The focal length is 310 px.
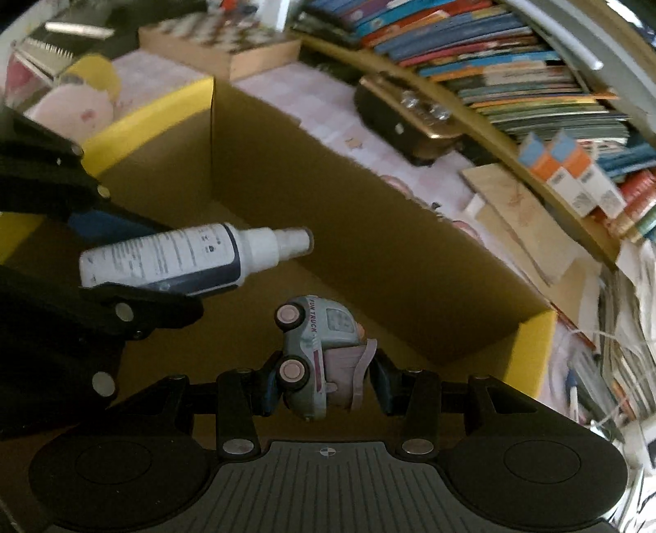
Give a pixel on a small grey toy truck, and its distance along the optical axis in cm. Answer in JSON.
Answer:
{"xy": [318, 353], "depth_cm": 11.9}

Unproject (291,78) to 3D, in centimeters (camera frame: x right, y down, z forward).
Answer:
(-5.7, -30.2, 37.6)

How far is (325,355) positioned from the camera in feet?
0.40

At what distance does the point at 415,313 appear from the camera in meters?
0.19

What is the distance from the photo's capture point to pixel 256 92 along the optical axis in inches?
13.36

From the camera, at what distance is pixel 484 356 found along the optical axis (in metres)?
0.16

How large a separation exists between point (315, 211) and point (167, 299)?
10.4 cm

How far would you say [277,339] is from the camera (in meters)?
0.21

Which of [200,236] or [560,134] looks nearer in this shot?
[200,236]

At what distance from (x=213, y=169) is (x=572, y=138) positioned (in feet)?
1.57

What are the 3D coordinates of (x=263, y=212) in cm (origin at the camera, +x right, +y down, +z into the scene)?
(-4.8, -5.1, 21.3)

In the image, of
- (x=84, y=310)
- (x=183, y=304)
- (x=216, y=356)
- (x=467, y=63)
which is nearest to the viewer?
(x=84, y=310)

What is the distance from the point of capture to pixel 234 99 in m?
0.15

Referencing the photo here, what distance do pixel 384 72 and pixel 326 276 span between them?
299mm

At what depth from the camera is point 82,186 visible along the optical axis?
84 millimetres

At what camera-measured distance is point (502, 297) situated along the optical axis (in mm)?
139

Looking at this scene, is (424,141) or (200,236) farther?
(424,141)

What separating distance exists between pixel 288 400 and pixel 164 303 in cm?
6.1
